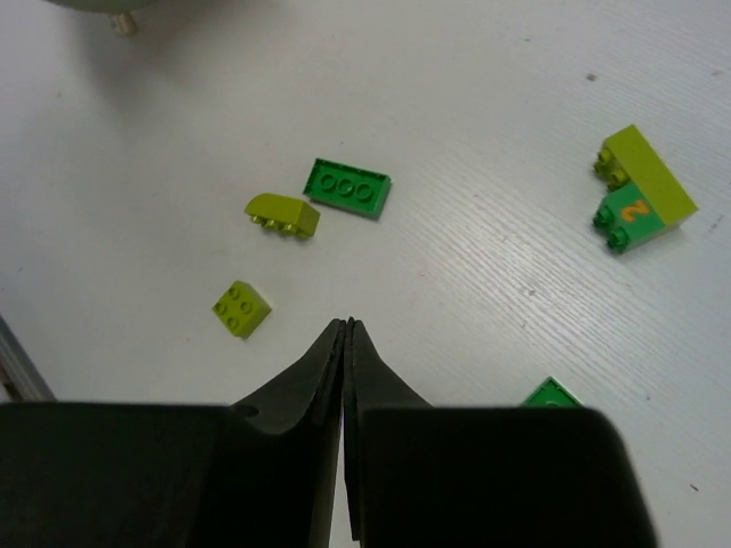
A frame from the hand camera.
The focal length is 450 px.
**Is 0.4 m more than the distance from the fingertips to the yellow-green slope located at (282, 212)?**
yes

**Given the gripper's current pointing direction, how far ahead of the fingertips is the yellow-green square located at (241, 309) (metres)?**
About 0.115 m, forward only.

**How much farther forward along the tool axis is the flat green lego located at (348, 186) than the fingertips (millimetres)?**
195 mm or so.

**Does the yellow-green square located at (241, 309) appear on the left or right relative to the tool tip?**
That's left.

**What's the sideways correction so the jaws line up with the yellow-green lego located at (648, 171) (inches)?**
Roughly 6.7 in right for the yellow-green lego located at (648, 171).

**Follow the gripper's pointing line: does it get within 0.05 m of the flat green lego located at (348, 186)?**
no

